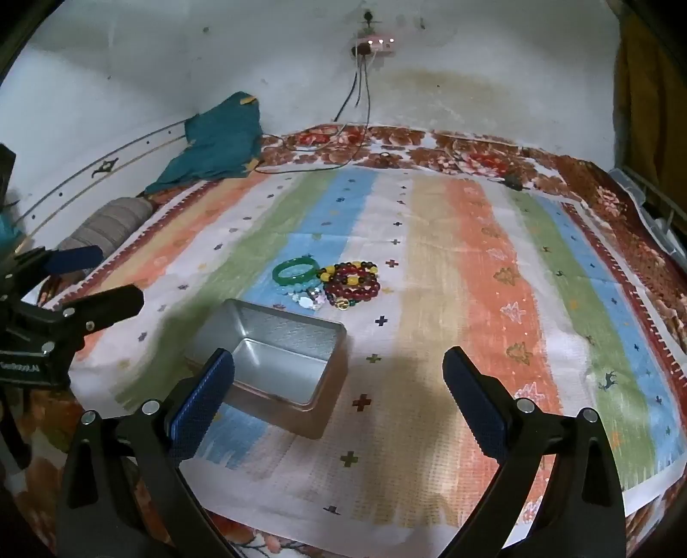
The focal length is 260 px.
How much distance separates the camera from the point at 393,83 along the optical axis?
819 mm

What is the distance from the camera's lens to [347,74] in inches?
33.01

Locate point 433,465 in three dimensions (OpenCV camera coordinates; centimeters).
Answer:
(8.0, 16.3, 18.1)

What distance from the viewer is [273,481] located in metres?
0.164

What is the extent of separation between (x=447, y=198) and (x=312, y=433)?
0.580 m

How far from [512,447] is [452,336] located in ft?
0.858

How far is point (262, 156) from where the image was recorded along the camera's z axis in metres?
0.934

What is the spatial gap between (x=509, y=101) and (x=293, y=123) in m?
0.946

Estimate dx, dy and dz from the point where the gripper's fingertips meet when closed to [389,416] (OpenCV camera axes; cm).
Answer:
(4.3, 9.2, 9.6)

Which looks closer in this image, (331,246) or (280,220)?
(331,246)

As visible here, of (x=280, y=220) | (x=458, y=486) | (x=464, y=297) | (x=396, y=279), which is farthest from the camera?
(x=280, y=220)

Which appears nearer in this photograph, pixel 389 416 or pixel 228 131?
pixel 389 416

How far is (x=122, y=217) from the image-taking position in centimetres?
57.3

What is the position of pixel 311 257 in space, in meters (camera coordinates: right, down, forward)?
(-0.051, -0.039, 0.437)

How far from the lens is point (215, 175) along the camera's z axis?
833 mm

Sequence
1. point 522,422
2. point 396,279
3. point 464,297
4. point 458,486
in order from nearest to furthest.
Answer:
point 522,422
point 458,486
point 464,297
point 396,279

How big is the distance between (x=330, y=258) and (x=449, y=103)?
881 mm

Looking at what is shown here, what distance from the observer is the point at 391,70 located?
785 mm

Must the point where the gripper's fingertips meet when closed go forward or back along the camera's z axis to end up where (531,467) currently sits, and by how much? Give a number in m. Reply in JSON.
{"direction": "back", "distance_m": 0.089}

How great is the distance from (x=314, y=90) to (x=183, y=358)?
1.110 meters

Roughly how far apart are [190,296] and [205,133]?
0.994 m

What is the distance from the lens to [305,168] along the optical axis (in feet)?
2.627

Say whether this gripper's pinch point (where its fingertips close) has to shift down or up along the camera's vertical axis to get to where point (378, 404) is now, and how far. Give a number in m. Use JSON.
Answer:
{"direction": "down", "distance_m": 0.084}

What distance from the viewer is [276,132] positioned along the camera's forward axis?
107.2cm

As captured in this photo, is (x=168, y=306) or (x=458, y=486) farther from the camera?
(x=168, y=306)

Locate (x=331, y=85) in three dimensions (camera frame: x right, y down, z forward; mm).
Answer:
(-46, -813, 884)

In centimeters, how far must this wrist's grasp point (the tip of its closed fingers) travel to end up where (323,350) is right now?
14.8
